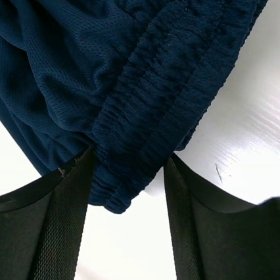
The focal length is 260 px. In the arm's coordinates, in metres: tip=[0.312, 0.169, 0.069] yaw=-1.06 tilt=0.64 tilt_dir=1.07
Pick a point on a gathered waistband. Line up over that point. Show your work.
Gathered waistband: at (152, 115)
Where the gripper would land: (127, 153)
Error right in the picture ~ 0.017 m
Error up in the picture ~ 0.027 m
Picture right, in the arm's axes = (cos(yaw), sin(yaw)) = (cos(-1.06), sin(-1.06)) = (0.489, -0.872)
Picture up, in the arm's axes = (-sin(yaw), cos(yaw)) = (0.872, 0.489)
Move = error right * picture right + error up * picture up = 0.017 * (0.489, -0.872) + 0.027 * (0.872, 0.489) = (0.032, -0.002) m
Goal = tip + move = (0.312, 0.169) + (0.032, -0.002) = (0.344, 0.167) m
Length of the move = sqrt(0.032**2 + (-0.002)**2) = 0.032 m
Lined up to begin with (within 0.02 m)? 0.032 >= 0.02, so no
